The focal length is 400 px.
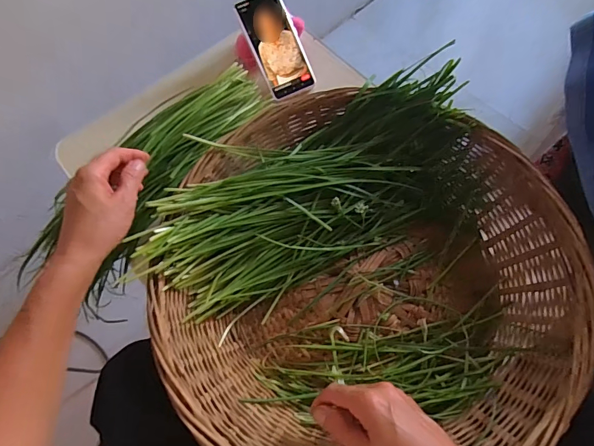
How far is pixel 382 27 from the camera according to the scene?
4.156 ft

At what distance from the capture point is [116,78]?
882mm

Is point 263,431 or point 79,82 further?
point 79,82

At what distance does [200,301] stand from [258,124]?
0.24 metres

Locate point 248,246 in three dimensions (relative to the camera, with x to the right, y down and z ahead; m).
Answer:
(-0.060, 0.030, 0.500)

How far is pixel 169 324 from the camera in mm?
453

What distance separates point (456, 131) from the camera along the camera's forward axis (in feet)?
1.74

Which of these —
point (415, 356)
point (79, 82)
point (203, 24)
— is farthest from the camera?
point (203, 24)

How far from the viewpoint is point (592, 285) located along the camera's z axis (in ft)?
1.39

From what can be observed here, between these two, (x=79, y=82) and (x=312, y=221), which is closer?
(x=312, y=221)

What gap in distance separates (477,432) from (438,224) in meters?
0.25

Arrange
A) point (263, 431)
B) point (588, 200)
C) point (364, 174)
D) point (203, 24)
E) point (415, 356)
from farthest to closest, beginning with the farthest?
point (203, 24)
point (588, 200)
point (364, 174)
point (415, 356)
point (263, 431)

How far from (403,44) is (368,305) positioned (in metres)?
1.04

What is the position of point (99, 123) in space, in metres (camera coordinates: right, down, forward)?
(-0.329, -0.166, 0.670)

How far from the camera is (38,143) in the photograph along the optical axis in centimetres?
83.8

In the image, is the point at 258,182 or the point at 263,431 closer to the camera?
the point at 263,431

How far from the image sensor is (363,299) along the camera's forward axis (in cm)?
51.0

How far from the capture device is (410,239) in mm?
540

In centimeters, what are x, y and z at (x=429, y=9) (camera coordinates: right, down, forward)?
(42.3, -68.2, 128.7)

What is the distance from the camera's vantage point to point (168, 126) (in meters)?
0.58

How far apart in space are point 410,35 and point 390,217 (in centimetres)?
96.9

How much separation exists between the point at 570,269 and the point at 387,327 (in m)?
0.21

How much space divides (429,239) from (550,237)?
0.14m
